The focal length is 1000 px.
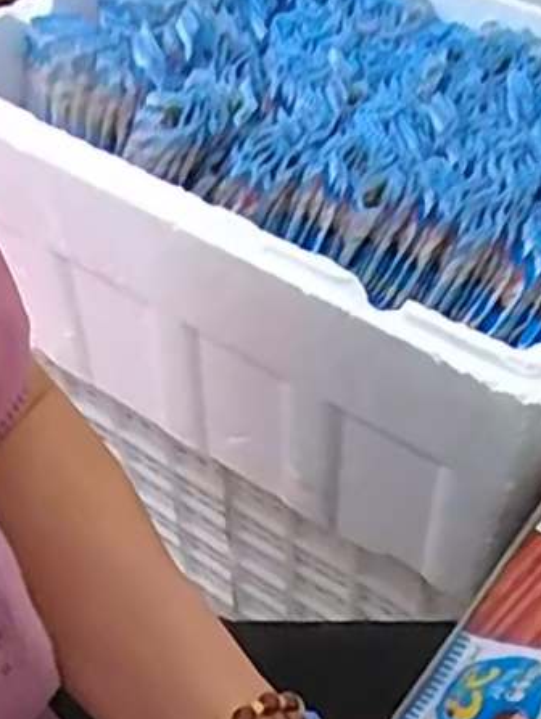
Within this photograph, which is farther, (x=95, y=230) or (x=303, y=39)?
(x=303, y=39)

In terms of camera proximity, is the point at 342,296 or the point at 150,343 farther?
the point at 150,343

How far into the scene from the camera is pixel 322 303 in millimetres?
602

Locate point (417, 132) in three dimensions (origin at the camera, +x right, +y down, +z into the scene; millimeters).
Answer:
(113, -170, 782)

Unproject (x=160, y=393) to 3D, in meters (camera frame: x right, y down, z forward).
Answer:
(-0.085, 0.027, 0.789)

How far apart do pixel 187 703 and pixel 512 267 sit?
0.434m

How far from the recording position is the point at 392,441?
2.098 ft

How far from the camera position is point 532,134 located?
0.764 m

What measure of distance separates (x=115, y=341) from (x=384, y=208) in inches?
8.87

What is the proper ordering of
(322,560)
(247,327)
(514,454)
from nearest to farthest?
(514,454)
(247,327)
(322,560)

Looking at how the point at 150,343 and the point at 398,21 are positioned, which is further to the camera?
the point at 398,21

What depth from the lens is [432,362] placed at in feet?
1.878

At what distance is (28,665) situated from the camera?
344mm

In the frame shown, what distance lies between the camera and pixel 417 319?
580 millimetres

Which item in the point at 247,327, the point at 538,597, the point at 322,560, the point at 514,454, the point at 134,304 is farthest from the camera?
the point at 322,560

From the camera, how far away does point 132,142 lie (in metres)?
0.829

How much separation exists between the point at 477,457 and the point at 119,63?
45.5 centimetres

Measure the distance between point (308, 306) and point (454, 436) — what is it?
11.8 centimetres

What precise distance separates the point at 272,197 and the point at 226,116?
83 mm

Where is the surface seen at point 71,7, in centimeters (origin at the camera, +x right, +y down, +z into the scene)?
(-16.3, -28.8, 89.0)

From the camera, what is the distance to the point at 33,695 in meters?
0.361

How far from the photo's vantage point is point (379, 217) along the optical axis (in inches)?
29.08

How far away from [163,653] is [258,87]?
58.7cm
